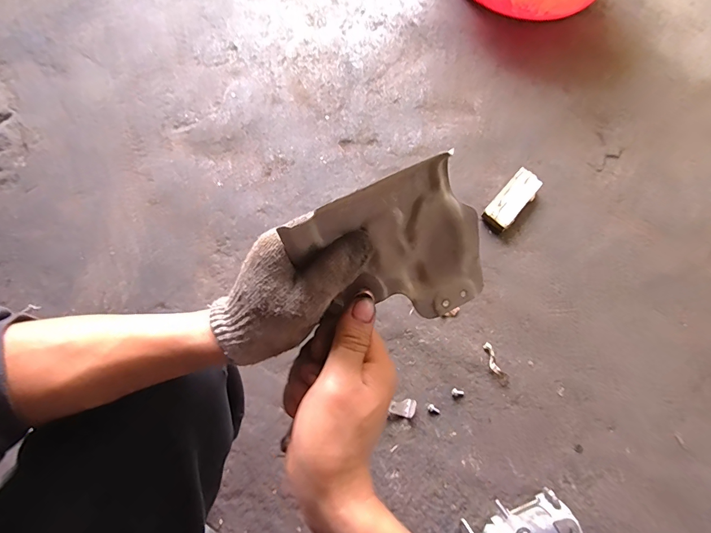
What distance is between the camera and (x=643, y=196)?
0.843 m

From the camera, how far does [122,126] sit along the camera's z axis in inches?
34.07

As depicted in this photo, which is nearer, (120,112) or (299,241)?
(299,241)

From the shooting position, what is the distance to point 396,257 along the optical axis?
0.856ft

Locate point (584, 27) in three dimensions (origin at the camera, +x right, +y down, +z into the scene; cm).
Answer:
(62.8, -65.5, 101.7)

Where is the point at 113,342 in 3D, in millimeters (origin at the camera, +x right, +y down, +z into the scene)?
(-168, 53, 257)

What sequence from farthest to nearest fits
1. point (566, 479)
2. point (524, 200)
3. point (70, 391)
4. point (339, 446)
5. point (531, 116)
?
point (531, 116)
point (524, 200)
point (566, 479)
point (70, 391)
point (339, 446)

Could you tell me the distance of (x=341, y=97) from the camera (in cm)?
92.0

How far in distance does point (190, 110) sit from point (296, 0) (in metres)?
0.455

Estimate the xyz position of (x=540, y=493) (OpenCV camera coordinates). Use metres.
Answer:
(0.315, 0.386, 0.630)

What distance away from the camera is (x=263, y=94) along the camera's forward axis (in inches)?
36.02

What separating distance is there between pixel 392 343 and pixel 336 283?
0.532 metres

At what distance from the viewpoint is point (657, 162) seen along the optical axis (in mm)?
876

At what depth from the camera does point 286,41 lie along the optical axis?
38.23 inches

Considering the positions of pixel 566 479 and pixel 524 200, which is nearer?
pixel 566 479

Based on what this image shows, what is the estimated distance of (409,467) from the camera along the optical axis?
2.168ft

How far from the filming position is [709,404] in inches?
27.29

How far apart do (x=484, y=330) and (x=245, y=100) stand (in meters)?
0.770

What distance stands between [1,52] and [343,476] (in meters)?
1.311

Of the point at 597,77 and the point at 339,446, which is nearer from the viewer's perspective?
the point at 339,446

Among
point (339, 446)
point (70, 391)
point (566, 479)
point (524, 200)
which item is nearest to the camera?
point (339, 446)

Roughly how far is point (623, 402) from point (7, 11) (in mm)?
1709

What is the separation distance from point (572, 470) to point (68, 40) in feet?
4.846
